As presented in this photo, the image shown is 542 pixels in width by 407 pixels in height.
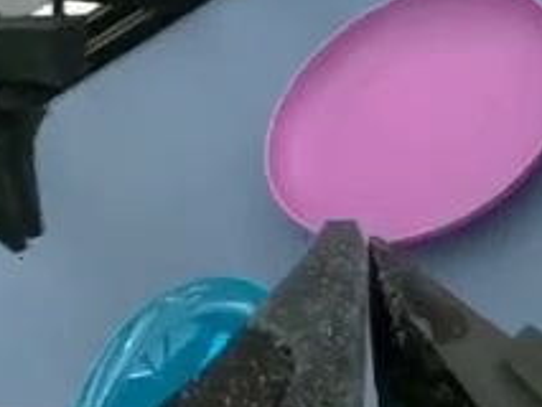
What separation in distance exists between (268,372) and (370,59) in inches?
19.40

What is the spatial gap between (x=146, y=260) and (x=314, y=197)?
0.138 m

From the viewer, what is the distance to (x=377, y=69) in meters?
0.536

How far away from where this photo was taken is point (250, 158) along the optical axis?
22.54 inches

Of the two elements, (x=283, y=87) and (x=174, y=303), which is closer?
(x=174, y=303)

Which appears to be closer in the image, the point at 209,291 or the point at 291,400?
the point at 291,400

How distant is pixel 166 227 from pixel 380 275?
19.60 inches

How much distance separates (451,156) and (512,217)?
5.4cm

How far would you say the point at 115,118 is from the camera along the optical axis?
27.45 inches

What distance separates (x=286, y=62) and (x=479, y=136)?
0.194 m

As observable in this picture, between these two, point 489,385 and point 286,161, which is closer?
point 489,385

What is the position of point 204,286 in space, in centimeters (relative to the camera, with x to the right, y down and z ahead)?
(-4.1, 5.0, 51.8)

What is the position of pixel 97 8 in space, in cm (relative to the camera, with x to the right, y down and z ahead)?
(-16.9, -19.0, 78.6)

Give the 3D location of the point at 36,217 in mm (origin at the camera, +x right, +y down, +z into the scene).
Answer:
(-141, 7, 501)

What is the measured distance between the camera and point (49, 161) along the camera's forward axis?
71.6 centimetres

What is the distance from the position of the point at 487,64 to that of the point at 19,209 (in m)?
0.289

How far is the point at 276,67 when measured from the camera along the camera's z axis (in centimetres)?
61.7

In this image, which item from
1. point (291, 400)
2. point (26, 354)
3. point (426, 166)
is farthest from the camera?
point (26, 354)

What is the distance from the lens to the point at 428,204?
460 millimetres

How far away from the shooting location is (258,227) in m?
0.532

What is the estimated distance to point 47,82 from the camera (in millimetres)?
441

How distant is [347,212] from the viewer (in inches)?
19.13

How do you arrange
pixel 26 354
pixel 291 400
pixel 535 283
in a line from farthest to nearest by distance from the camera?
pixel 26 354
pixel 535 283
pixel 291 400
